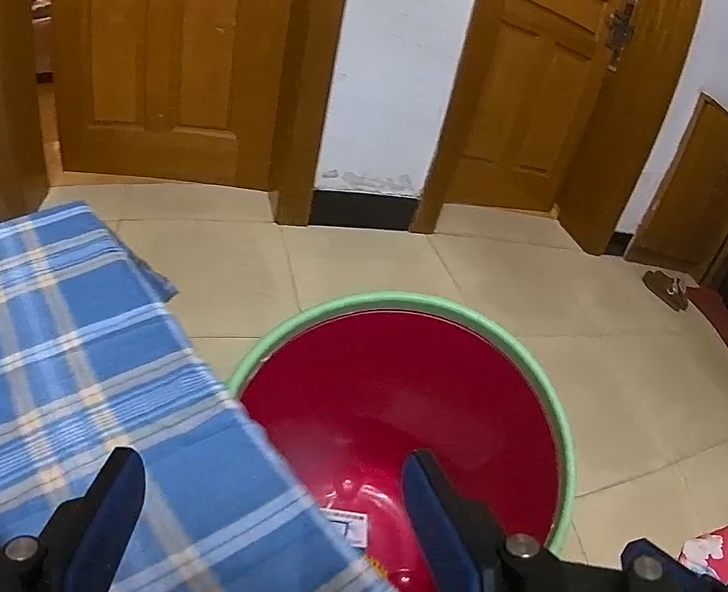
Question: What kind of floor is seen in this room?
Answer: The floor is covered in large beige tiles.

Question: Does the surface at (x=412, y=56) appear deeper in the image than the surface at (x=167, y=414)? (yes/no)
Answer: yes

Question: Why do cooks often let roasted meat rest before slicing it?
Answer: Resting helps the meat keep more of its juices when it is cut.

Question: Is the point near (x=164, y=590) in front of the surface at (x=171, y=360), as seen from the camera? (yes/no)
Answer: yes

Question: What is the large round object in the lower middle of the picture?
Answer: It is a big bin or tub with a red inside and a green rim.

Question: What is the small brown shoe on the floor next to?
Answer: A dark red mat

